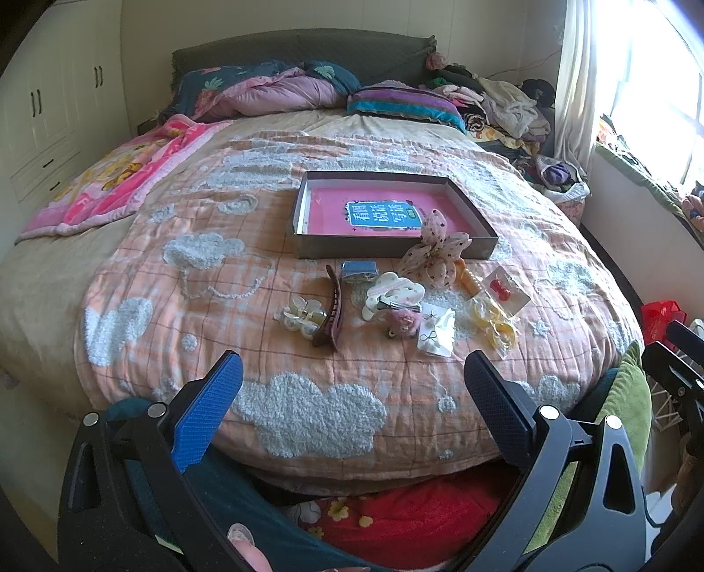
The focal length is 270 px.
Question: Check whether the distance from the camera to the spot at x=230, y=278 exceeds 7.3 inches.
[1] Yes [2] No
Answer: 1

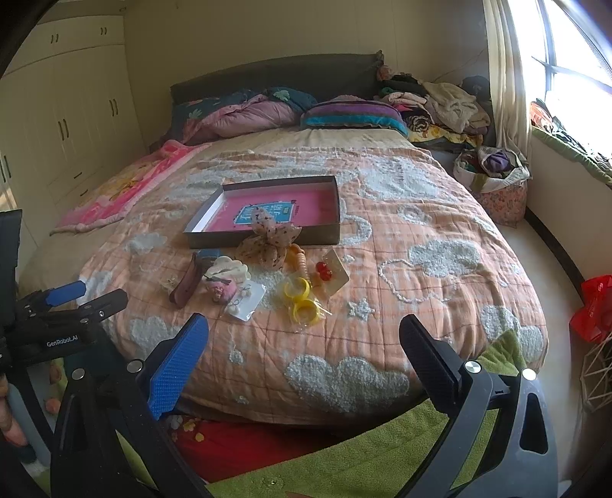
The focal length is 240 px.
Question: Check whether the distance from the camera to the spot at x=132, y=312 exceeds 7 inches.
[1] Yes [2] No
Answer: 1

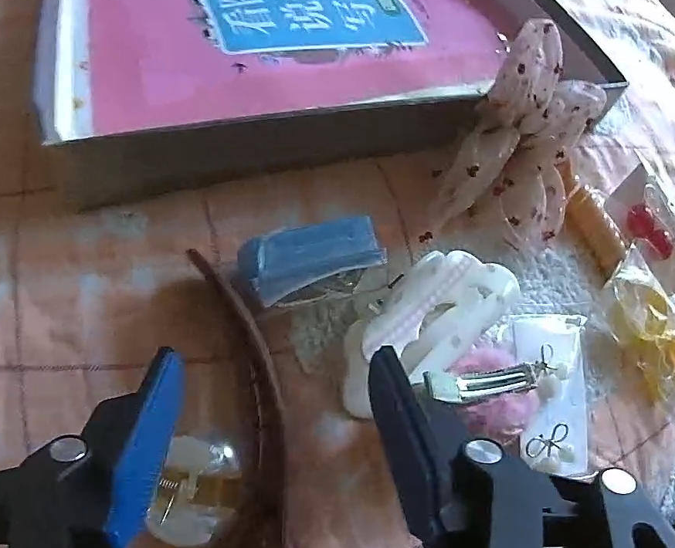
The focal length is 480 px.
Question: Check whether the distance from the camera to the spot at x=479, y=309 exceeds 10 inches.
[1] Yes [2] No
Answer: 2

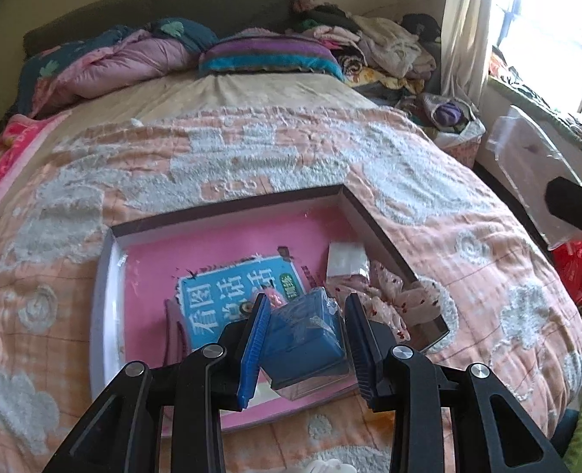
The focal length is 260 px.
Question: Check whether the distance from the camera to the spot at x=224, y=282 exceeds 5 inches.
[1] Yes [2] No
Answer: 1

